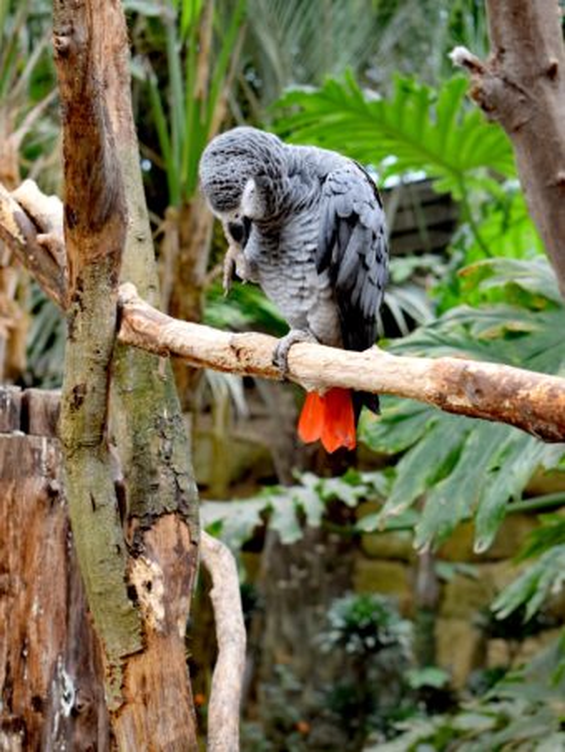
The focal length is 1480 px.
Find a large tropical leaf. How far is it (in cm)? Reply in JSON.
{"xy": [401, 130], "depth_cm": 227.8}
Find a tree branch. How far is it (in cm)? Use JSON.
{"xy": [225, 646], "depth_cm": 153.6}
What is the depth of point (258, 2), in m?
3.067
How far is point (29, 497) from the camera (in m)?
1.480
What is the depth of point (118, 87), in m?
1.521
